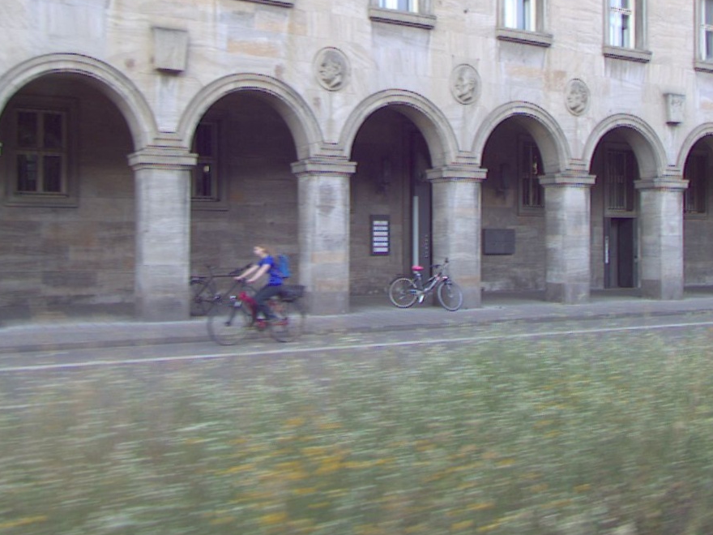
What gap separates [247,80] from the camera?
16.2m

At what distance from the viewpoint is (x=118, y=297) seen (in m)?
18.1

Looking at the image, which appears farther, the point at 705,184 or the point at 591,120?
the point at 705,184

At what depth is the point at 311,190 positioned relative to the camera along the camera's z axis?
17.1m

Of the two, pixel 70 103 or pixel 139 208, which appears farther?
pixel 70 103

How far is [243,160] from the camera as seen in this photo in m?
19.9

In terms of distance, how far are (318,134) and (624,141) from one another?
1389 centimetres

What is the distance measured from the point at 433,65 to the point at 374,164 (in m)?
3.99

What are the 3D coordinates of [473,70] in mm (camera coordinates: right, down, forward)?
(2824, -4568, 19185)

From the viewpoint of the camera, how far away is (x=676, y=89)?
22.6 metres

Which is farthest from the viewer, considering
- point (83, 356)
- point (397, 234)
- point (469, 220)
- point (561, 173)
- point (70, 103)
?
point (397, 234)

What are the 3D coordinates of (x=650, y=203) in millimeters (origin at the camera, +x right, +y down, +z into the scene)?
(8256, -1742, 22701)

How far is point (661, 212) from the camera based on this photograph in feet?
74.5

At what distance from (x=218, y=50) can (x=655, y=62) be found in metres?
13.0

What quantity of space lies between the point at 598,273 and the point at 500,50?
9.63 meters

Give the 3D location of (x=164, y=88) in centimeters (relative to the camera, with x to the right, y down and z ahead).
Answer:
(-376, -335, 1530)

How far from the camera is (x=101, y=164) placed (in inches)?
714

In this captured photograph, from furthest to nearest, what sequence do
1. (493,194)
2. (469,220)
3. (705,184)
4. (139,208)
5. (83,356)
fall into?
1. (705,184)
2. (493,194)
3. (469,220)
4. (139,208)
5. (83,356)

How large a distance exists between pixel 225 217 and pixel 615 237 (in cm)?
1439

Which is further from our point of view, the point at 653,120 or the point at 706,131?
the point at 706,131

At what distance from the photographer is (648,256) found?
74.9 feet

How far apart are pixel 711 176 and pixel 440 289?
15.2m

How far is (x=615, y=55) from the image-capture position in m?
21.5
